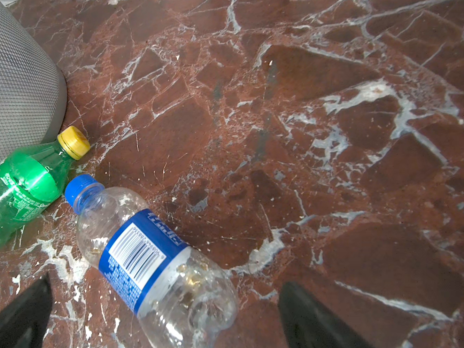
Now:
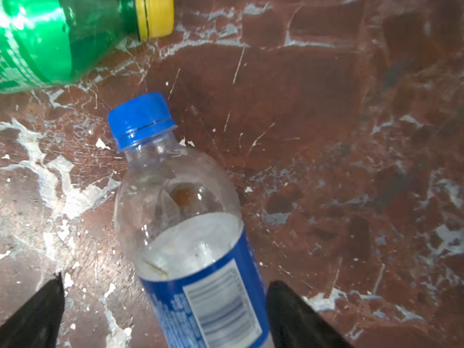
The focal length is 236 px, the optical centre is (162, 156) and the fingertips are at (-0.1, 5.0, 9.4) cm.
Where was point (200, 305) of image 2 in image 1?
[120, 256]
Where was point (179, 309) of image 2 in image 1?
[113, 268]
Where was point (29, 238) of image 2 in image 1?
[58, 312]
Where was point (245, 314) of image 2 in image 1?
[148, 250]
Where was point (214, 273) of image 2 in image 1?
[122, 234]
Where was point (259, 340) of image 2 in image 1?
[164, 263]
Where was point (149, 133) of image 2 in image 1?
[81, 191]
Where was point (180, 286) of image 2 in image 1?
[107, 252]
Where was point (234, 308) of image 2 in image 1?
[140, 249]
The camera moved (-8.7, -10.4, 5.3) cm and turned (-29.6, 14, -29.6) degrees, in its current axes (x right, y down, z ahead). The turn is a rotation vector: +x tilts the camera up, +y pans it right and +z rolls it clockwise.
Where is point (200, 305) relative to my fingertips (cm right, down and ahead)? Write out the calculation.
In image 1: (120, 256)
Lens distortion: small
With the camera's turn undone = (120, 256) rotated by (29.6, -14, 29.6) degrees = (46, 86)
Disparity in y = 86 − 305 = -219 px
Pixels from centre = 86 − 156 = -70 px
Depth = (focal length × move down − pixels from centre × move ahead) / disparity = (236 × (-10.4) − (-70) × 5.3) / (-219) = (-2454.4 − (-371)) / (-219) = -2083.4 / (-219) = 9.5 cm
Right of the camera ≈ 1.6 cm
Down from the camera ≈ 5.6 cm
From the fingertips = (right, down, depth) − fingertips = (1.6, 5.6, 9.5) − (-0.1, 5.0, 9.4) = (1.7, 0.6, 0.1) cm
Is that point where the fingertips would close? yes
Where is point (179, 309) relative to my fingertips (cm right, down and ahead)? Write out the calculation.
In image 1: (113, 268)
Lens distortion: small
With the camera's turn undone = (113, 268) rotated by (29.6, -14, 29.6) degrees = (35, 93)
Disparity in y = 93 − 309 = -216 px
Pixels from centre = 93 − 156 = -63 px
Depth = (focal length × move down − pixels from centre × move ahead) / disparity = (236 × (-10.4) − (-63) × 5.3) / (-216) = (-2454.4 − (-333.9)) / (-216) = -2120.5 / (-216) = 9.8 cm
Right of the camera ≈ 0.7 cm
Down from the camera ≈ 6.0 cm
From the fingertips = (right, down, depth) − fingertips = (0.7, 6.0, 9.8) − (-0.1, 5.0, 9.4) = (0.8, 1.0, 0.4) cm
Is that point where the fingertips would close? yes
